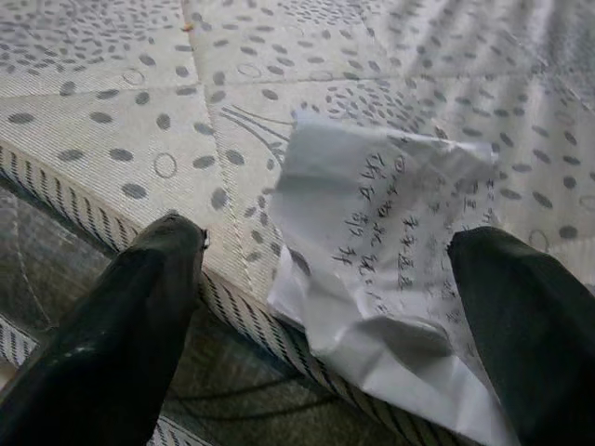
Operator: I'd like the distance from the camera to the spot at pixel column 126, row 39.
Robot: 17.1 cm
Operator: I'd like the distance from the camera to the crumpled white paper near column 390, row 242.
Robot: 10.2 cm
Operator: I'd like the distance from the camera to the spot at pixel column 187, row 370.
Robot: 10.9 cm
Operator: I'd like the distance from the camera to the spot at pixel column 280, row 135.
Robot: 15.0 cm
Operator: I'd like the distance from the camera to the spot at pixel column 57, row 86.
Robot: 14.7 cm
